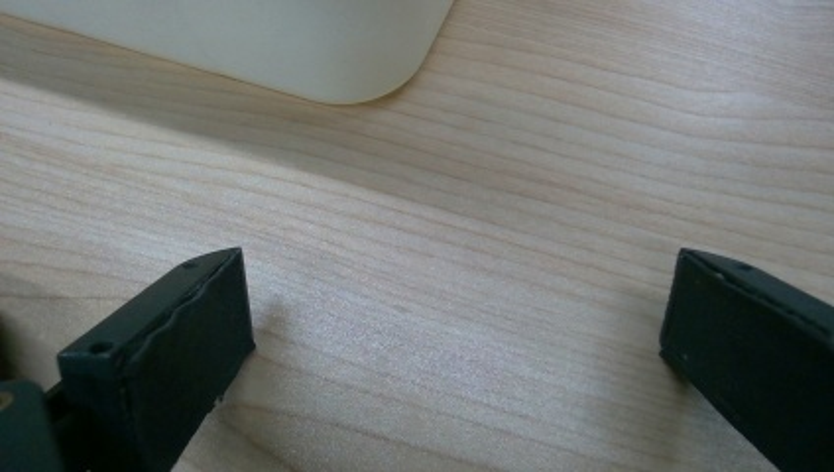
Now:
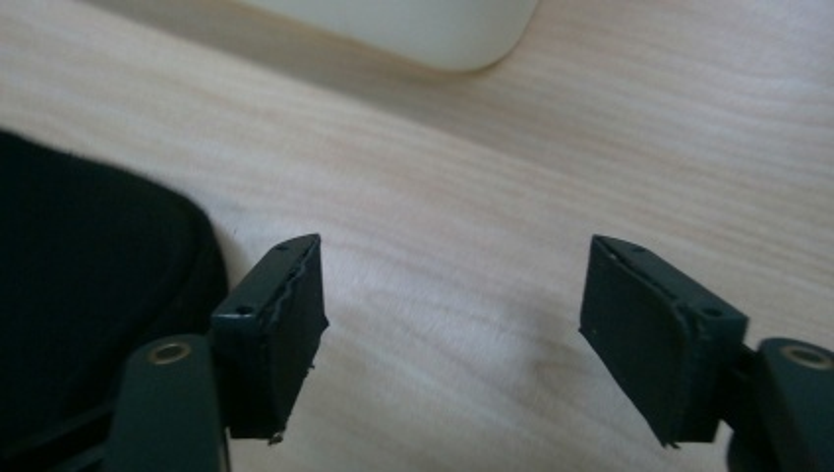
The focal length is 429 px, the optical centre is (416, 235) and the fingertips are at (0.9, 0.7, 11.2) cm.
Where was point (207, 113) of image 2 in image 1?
[33, 173]
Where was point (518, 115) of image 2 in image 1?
[425, 152]
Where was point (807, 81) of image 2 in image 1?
[759, 95]
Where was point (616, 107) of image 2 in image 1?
[545, 135]
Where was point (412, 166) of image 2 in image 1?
[290, 226]
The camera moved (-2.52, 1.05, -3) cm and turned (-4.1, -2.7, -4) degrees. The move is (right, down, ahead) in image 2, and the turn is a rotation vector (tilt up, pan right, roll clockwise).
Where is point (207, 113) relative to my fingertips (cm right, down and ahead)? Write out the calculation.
Same point in image 1: (33, 173)
Lens distortion: small
With the camera's turn undone = (33, 173) rotated by (4.1, 2.7, 4) degrees = (69, 119)
Shift in x = 69 - 207 = -138 px
Pixels from centre = 69 - 416 = -347 px
Depth = (focal length * move right - pixels from centre * move ahead) / shift = (429 * (-2.52) - (-347) * (-3)) / (-138) = (-1081.08 - 1041) / (-138) = -2122.08 / (-138) = 15.4 cm
Right of the camera = (x - centre x) * depth / focal length = (207 - 416) * 15.4 / 429 = -7.5 cm
Down from the camera = (y - centre y) * depth / focal length = (113 - 235) * 15.4 / 429 = -4.4 cm
From the fingertips = (right, down, depth) - fingertips = (-7.5, -4.4, 15.4) - (0.9, 0.7, 11.2) = (-8.4, -5.1, 4.2) cm
Between the fingers? no
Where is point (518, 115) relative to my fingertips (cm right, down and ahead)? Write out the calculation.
Same point in image 1: (425, 152)
Lens distortion: small
With the camera's turn undone = (425, 152) rotated by (4.1, 2.7, 4) degrees = (453, 121)
Shift in x = 453 - 518 = -65 px
Pixels from centre = 453 - 416 = 37 px
Depth = (focal length * move right - pixels from centre * move ahead) / shift = (429 * (-2.52) - 37 * (-3)) / (-65) = (-1081.08 - (-111)) / (-65) = -970.08 / (-65) = 14.9 cm
Right of the camera = (x - centre x) * depth / focal length = (518 - 416) * 14.9 / 429 = 3.5 cm
Down from the camera = (y - centre y) * depth / focal length = (115 - 235) * 14.9 / 429 = -4.2 cm
From the fingertips = (right, down, depth) - fingertips = (3.5, -4.2, 14.9) - (0.9, 0.7, 11.2) = (2.6, -4.9, 3.7) cm
Between the fingers? no
